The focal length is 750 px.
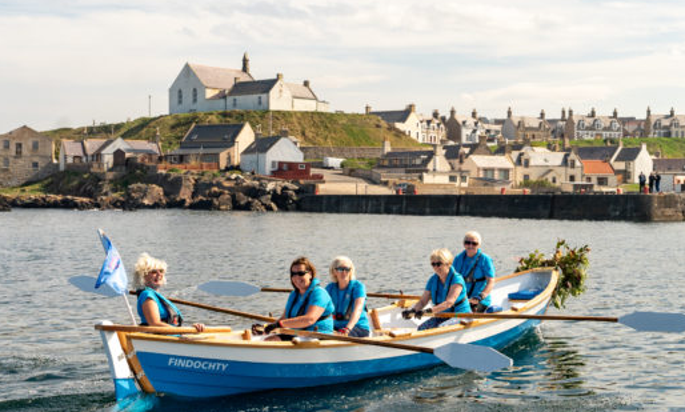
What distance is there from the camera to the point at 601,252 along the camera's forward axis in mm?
39131

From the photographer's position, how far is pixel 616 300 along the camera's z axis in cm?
2396

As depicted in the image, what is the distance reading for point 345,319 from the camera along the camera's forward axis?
1391 centimetres

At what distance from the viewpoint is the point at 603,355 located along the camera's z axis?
16.6m

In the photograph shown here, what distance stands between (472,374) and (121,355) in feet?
23.0

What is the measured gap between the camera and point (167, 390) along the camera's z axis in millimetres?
12554

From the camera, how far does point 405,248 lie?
4203cm

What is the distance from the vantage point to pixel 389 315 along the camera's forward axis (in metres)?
16.5

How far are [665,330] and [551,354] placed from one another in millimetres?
3182

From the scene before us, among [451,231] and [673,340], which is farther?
[451,231]

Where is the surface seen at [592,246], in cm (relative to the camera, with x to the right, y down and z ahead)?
(1443, 231, 4302)

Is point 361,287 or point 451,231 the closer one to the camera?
point 361,287

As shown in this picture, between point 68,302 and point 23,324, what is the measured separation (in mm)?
3780

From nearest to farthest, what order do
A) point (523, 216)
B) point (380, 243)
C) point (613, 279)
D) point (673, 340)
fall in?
1. point (673, 340)
2. point (613, 279)
3. point (380, 243)
4. point (523, 216)

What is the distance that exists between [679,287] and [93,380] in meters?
21.1

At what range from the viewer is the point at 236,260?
36.0 meters

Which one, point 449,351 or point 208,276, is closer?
point 449,351

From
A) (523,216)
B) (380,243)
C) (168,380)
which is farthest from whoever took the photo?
(523,216)

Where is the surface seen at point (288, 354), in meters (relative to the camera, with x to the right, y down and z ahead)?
(-0.91, 2.51, 12.76)

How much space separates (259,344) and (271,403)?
126 centimetres

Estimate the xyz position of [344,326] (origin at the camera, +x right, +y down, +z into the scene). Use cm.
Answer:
(4, 223, 1398)

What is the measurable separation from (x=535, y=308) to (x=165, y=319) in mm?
8926

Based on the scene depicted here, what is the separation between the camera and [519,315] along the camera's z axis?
51.1 ft
